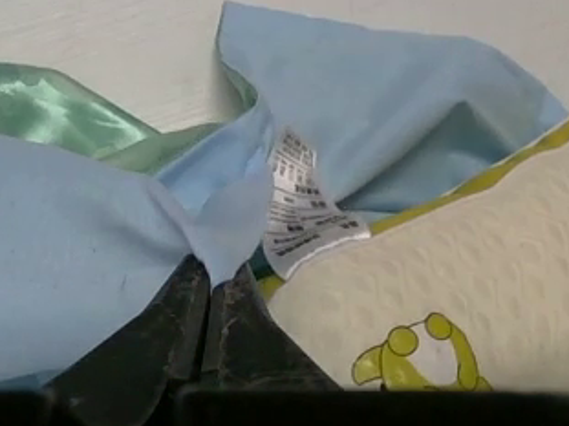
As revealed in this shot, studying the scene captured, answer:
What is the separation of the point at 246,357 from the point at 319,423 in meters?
0.059

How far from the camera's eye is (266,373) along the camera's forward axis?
0.086 meters

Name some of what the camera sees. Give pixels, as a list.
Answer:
- white care label [295, 216]

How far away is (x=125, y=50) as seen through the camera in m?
0.429

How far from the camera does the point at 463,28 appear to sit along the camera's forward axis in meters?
0.459

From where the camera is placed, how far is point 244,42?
42.5cm

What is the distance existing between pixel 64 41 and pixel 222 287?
34.6 centimetres

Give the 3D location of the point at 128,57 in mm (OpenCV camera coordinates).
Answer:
(-94, -94, 428)

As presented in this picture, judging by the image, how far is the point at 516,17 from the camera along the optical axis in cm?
46.6

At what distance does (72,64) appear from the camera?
42.3cm

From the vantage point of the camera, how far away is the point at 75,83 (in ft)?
1.360

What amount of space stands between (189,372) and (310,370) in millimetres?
15

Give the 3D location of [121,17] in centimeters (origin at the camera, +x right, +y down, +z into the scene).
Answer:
(-10.0, -12.0, 43.2)

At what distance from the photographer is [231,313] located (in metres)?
0.108
